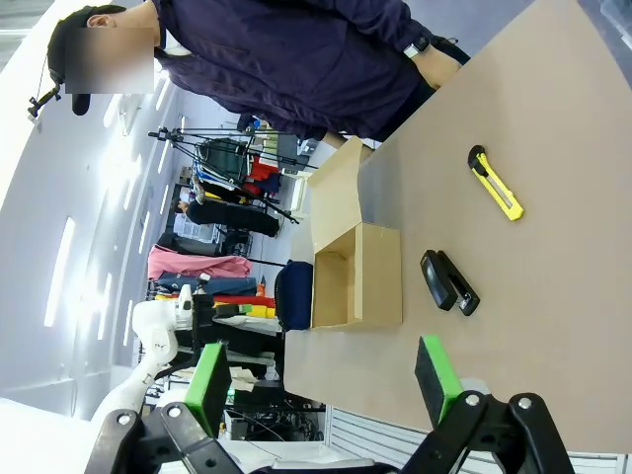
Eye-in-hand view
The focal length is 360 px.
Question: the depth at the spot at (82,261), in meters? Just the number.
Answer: 3.742

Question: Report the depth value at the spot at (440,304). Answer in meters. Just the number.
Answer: 0.474

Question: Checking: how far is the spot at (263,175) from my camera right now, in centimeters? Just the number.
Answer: 487.5

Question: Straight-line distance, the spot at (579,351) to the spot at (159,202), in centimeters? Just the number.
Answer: 592.7

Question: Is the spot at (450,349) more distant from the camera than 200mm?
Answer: yes

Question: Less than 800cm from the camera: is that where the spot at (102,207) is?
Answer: yes

